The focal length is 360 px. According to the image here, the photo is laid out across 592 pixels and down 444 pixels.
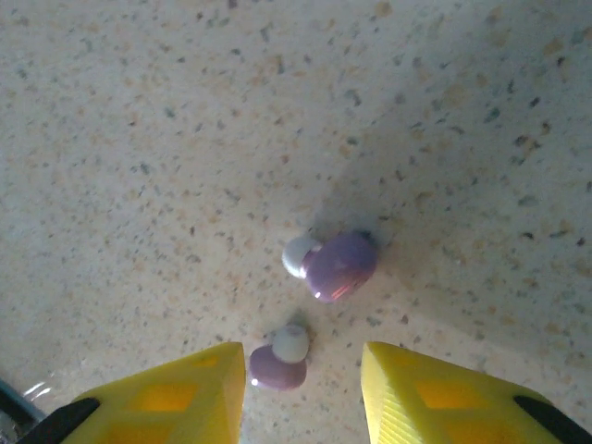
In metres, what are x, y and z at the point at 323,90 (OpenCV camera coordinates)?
(0.007, -0.034, 0.092)

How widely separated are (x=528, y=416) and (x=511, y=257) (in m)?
0.039

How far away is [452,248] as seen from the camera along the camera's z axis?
91 mm

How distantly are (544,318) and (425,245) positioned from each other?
0.032 m

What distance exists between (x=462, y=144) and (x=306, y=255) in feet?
0.159

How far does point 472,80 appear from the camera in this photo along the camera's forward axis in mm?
76

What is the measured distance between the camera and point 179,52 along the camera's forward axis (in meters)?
0.108

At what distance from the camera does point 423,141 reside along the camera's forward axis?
85 mm

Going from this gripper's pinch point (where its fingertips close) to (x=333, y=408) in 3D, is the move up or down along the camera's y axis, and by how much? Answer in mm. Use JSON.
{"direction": "down", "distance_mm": 33}

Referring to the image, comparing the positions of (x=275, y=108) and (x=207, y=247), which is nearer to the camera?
(x=275, y=108)

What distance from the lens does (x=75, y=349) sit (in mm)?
228

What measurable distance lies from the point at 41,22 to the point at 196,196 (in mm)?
88

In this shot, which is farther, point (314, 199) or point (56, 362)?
point (56, 362)

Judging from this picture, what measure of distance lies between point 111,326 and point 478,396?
0.608 ft

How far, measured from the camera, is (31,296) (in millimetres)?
230

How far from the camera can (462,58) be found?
2.96 inches

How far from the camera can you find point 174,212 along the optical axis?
0.135m

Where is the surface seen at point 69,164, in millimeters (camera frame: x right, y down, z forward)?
(-99, -27, 157)

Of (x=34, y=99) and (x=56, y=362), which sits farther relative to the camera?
(x=56, y=362)

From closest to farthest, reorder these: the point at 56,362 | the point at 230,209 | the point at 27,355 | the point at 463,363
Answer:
the point at 463,363 → the point at 230,209 → the point at 56,362 → the point at 27,355

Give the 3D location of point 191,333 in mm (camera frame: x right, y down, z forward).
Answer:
(-46, 47, 159)

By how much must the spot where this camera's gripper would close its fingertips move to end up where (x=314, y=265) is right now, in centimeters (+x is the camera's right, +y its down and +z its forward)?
(0.3, -2.4, 0.5)

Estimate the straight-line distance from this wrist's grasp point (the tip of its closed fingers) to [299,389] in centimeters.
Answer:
5.4

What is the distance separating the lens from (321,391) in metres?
0.133

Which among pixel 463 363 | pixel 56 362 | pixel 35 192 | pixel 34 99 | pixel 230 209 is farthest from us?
pixel 56 362

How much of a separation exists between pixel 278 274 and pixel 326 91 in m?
0.060

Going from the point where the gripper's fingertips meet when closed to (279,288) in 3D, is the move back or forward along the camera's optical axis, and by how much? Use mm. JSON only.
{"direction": "forward", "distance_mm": 31}
